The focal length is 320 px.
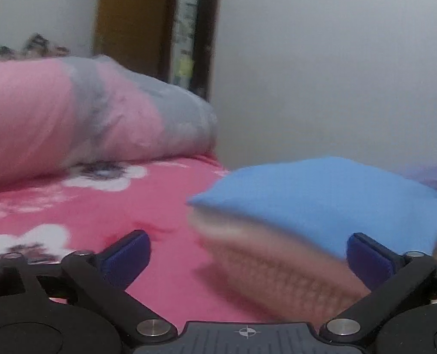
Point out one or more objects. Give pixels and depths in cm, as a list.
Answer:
- pink floral blanket [75,220]: 56.6 cm

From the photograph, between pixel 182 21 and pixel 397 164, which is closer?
pixel 397 164

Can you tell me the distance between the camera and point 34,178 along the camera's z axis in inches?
27.15

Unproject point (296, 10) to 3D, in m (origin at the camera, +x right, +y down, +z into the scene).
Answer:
(0.381, -0.850, 1.450)

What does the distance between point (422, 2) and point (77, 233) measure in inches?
54.45

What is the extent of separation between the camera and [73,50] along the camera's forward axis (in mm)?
2159

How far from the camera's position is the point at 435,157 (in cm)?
105.0

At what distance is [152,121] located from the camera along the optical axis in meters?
0.90

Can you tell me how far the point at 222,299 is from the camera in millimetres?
417

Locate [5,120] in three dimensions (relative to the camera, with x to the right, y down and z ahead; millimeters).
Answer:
(-439, -109, 550)

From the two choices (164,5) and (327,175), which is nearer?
(327,175)

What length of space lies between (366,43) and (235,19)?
89.4cm

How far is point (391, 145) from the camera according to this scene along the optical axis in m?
1.20

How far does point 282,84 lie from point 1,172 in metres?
1.39

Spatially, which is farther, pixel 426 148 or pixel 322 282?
pixel 426 148

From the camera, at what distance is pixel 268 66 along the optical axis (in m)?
1.66

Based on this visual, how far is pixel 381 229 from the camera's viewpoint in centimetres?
27.2

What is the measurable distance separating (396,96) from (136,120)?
1.01m
